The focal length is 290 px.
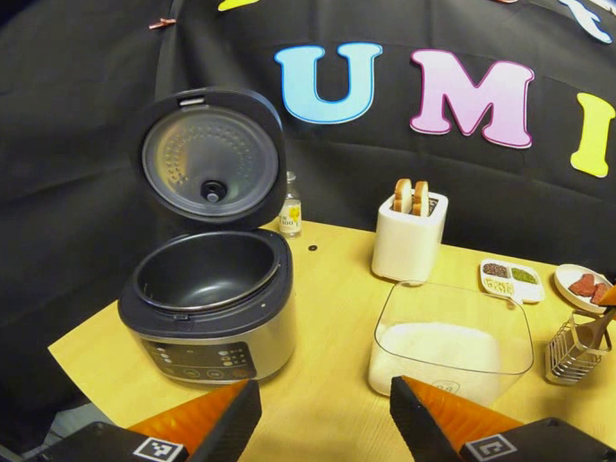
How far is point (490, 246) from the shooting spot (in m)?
0.721

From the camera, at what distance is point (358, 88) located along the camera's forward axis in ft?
2.357

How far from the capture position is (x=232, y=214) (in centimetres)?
44.8

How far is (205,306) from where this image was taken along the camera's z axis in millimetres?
280

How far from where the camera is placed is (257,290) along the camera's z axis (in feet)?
1.029

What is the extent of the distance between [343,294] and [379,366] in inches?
9.71

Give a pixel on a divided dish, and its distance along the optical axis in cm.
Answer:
[511,279], 52.0 cm

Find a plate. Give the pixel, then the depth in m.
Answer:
[569, 278], 0.480 m

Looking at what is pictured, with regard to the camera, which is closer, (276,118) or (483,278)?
(276,118)

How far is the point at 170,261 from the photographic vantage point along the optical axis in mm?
414

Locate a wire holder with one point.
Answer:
(574, 350)

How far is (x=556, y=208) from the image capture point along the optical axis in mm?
595

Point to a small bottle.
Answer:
(289, 207)

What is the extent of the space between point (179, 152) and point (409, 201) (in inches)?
17.17

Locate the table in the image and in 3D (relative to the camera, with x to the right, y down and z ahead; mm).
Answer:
(323, 444), at (14, 283, 246)

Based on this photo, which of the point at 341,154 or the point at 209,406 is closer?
the point at 209,406

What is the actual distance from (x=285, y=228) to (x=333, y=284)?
0.875ft

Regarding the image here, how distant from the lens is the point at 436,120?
0.670 m

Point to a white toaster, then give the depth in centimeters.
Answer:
(409, 235), 50.9 centimeters

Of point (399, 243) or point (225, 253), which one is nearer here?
point (225, 253)

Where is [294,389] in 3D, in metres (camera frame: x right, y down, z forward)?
(-0.022, 0.243, 0.332)

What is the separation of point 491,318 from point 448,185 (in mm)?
477

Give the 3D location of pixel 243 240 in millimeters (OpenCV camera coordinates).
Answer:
(-101, 16, 441)
